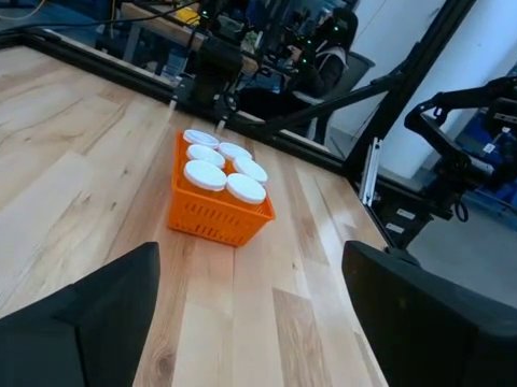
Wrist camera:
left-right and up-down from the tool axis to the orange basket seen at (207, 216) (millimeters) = 28 to the left / 85 down
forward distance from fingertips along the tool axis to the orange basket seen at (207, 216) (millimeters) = 233
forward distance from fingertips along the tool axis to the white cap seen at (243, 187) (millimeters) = 253
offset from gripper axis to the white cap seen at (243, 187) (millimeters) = 10 to the right / 60 down
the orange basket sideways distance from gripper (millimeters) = 28 to the left
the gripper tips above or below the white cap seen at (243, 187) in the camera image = below
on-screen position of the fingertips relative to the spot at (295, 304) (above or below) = above
